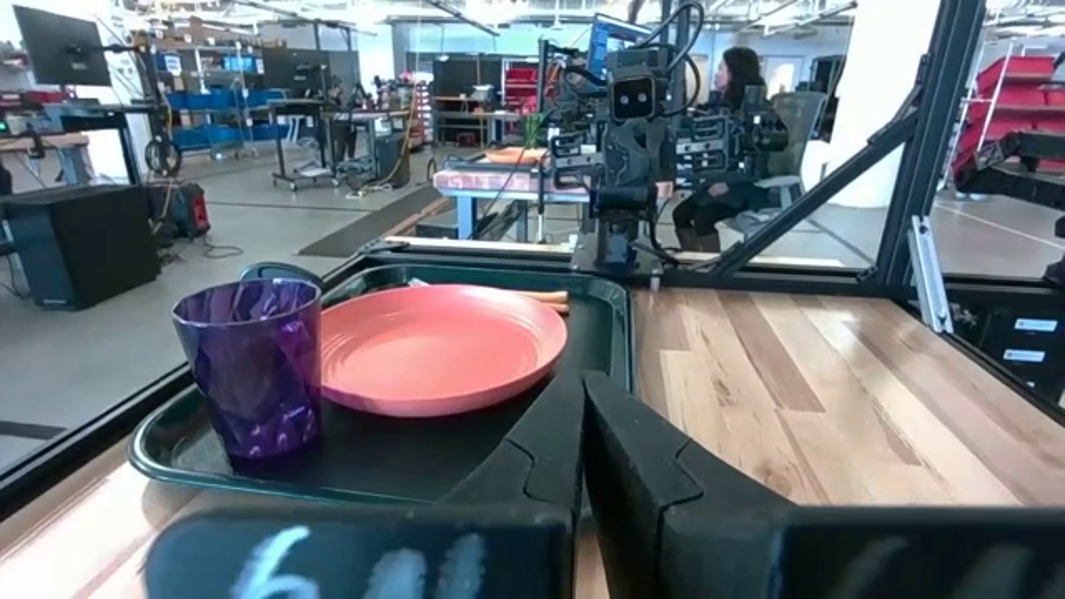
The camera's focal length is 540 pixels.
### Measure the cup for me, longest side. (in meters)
0.127 m

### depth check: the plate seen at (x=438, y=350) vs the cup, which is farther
the plate

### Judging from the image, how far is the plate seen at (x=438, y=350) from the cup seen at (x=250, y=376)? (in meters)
0.207 m

